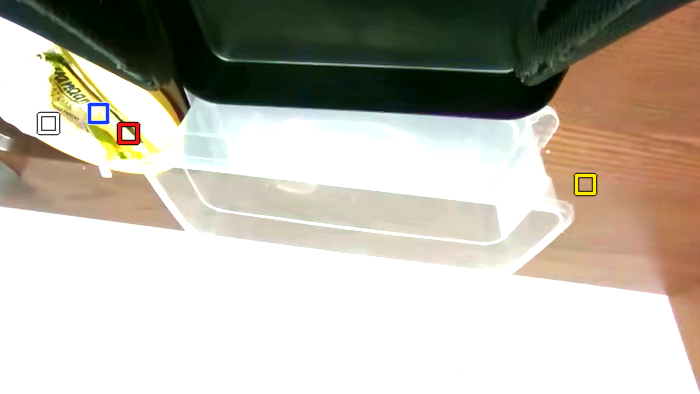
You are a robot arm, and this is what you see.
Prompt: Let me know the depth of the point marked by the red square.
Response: 14.5 inches.

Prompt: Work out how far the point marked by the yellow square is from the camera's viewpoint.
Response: 15.1 inches.

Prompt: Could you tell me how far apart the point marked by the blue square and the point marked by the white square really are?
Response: 1.7 inches.

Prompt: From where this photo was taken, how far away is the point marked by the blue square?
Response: 14.0 inches.

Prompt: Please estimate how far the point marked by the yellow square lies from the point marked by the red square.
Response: 19.1 inches.

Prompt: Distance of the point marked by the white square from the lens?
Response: 12.9 inches.

